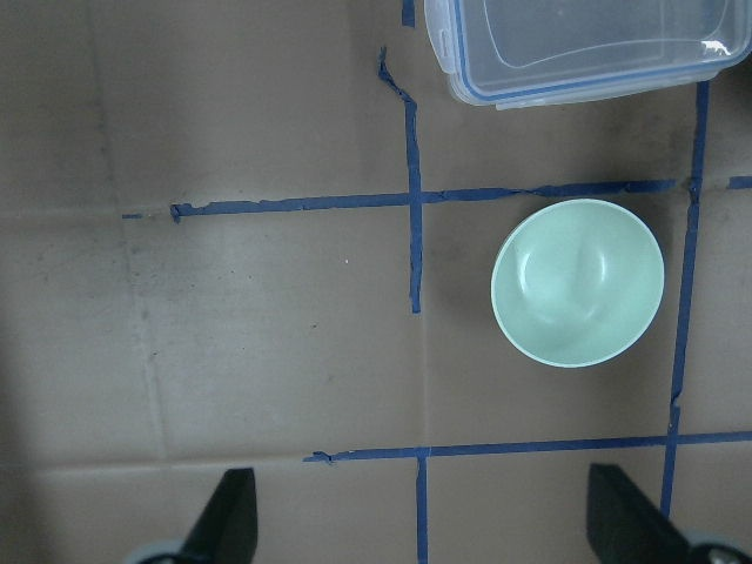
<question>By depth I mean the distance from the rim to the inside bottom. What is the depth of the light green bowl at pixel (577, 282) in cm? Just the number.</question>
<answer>4.9</answer>
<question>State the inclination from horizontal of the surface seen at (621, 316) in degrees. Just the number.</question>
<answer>67</answer>
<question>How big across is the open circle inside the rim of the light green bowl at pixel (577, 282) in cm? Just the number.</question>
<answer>12.5</answer>
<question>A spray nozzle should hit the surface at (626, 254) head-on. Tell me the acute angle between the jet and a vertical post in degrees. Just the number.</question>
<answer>64</answer>
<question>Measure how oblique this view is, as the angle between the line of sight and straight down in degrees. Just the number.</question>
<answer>13</answer>
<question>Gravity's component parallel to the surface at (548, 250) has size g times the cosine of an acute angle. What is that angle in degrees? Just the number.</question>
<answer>85</answer>
